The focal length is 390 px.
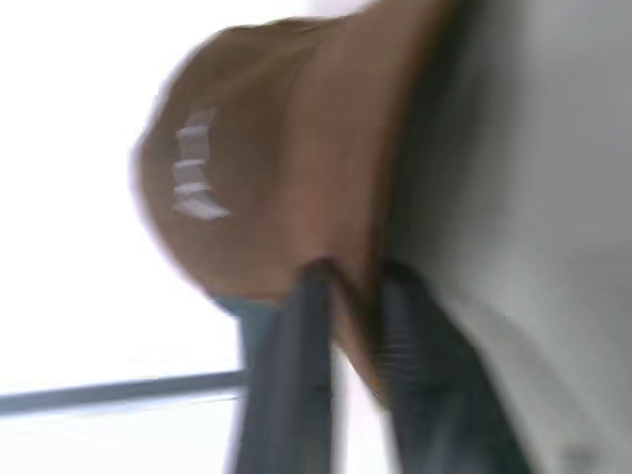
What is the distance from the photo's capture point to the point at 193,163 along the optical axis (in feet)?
0.519

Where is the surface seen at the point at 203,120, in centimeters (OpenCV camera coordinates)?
(-4.5, -4.7, 15.4)

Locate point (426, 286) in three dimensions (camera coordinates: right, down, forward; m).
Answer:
(0.022, 0.010, 0.077)

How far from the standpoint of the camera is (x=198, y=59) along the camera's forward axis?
0.590ft

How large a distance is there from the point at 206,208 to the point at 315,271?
0.311 feet

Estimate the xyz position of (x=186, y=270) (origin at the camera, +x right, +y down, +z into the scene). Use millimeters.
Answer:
(-66, 16, 199)

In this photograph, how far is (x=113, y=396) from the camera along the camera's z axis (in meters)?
0.809

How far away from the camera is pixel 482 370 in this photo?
0.218ft

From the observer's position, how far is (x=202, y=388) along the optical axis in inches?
33.14

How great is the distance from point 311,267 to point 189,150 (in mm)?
103

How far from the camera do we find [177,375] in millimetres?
828

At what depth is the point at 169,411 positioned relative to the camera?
0.829 meters

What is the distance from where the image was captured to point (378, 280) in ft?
0.265

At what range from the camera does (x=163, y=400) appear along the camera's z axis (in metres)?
0.824

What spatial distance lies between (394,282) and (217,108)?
0.111 meters
